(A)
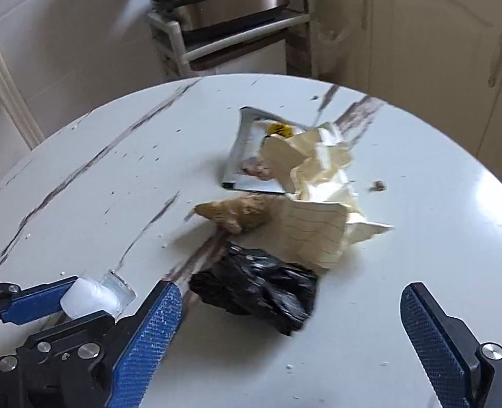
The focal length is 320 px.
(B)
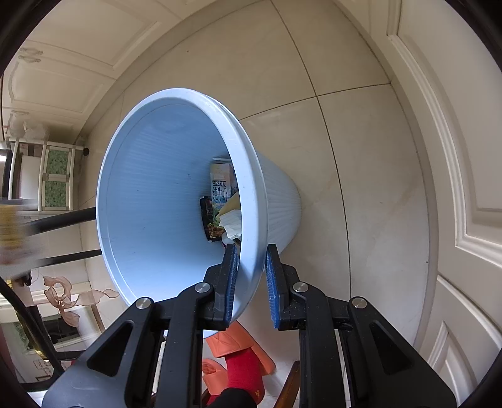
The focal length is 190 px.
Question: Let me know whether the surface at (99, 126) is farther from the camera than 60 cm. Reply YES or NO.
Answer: YES

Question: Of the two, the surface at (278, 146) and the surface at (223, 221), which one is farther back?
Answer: The surface at (278, 146) is the more distant one.

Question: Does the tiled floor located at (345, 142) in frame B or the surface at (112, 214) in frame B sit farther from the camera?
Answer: The tiled floor located at (345, 142) in frame B, I'd say.

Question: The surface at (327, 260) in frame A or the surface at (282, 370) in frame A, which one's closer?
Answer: The surface at (282, 370) in frame A.

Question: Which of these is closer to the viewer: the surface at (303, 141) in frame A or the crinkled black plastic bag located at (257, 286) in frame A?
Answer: The closer one is the crinkled black plastic bag located at (257, 286) in frame A.

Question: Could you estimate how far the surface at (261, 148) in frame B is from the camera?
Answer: Depth: 37.5 cm.

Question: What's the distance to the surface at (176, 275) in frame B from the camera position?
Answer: About 24.8 cm from the camera.

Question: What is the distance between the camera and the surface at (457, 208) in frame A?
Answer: 16.8 cm from the camera.

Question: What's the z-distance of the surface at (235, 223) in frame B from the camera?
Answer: Maybe 28.6 cm.

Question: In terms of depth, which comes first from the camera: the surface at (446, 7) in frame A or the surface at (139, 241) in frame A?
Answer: The surface at (139, 241) in frame A is in front.

